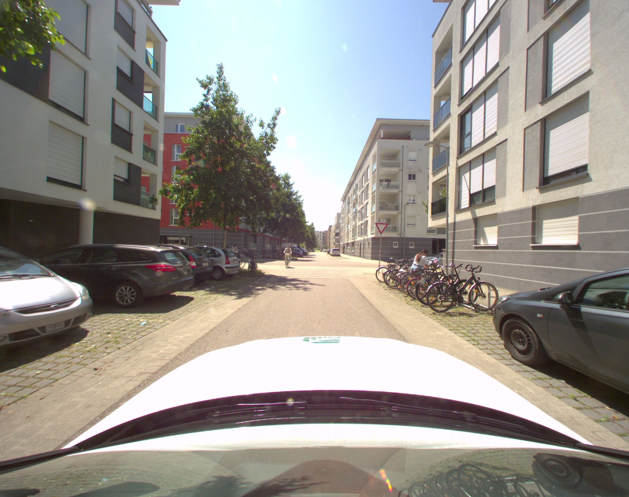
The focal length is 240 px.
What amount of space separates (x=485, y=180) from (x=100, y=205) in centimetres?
1772

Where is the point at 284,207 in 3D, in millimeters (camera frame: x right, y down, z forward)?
(-4845, -5446, 32834)

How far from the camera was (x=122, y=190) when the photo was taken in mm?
12906

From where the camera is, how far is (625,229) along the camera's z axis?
18.4 feet

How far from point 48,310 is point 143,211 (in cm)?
1316

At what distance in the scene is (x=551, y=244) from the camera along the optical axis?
7353 millimetres

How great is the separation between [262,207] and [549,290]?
13411mm

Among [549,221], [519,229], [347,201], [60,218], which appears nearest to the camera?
[549,221]

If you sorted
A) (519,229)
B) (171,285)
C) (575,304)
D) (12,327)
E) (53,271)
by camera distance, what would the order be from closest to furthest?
(575,304)
(12,327)
(53,271)
(171,285)
(519,229)

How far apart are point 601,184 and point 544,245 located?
2142 mm

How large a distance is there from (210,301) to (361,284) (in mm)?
5980

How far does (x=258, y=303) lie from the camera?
637cm

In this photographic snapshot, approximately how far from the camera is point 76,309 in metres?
3.64

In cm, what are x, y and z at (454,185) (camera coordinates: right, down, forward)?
(738, -329, 1279)

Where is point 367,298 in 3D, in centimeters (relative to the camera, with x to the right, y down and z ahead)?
(148, 155, 724)

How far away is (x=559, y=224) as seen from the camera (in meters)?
7.29

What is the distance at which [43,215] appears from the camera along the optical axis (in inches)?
418

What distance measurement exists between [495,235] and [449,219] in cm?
350

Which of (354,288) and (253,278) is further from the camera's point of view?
(253,278)

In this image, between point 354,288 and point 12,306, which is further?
point 354,288

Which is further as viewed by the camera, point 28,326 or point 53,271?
point 53,271

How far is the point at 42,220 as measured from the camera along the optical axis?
10573 mm

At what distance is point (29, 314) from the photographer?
127 inches
